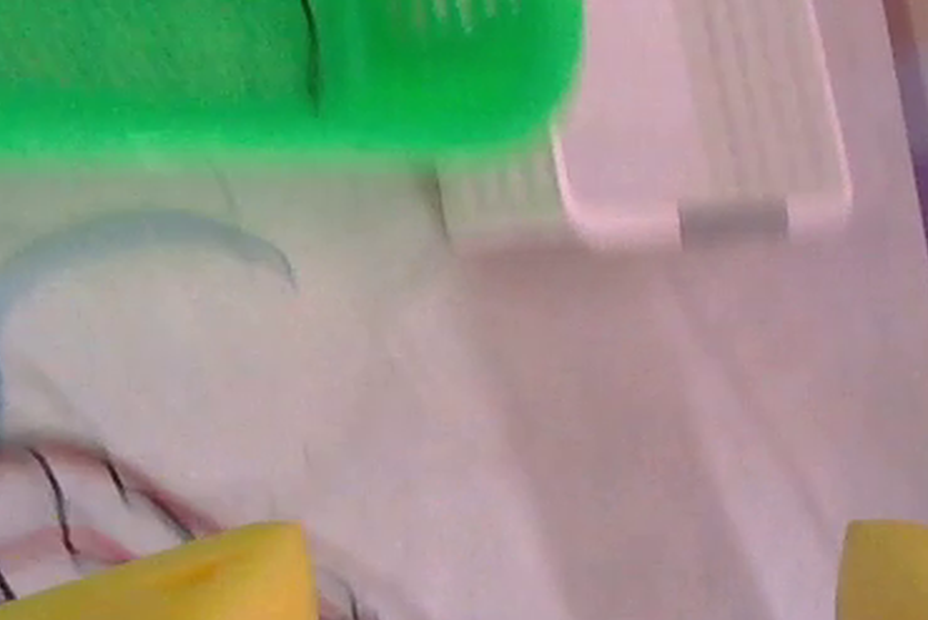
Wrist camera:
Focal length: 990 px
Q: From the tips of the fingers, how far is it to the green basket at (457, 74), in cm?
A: 29.2
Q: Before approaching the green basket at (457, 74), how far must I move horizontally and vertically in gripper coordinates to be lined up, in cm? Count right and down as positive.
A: [-4.1, 4.7]
